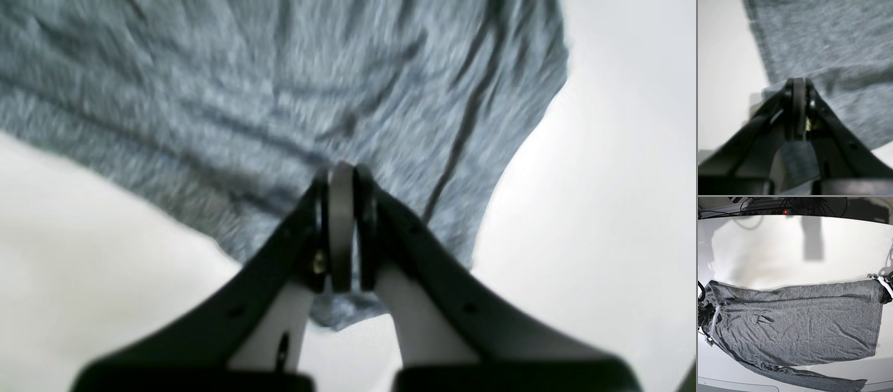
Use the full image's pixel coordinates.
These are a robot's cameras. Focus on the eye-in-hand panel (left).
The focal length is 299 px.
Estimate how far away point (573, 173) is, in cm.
24.1
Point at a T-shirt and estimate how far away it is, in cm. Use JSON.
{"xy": [245, 98], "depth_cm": 19.2}
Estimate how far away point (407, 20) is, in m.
0.204
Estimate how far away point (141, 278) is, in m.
0.199
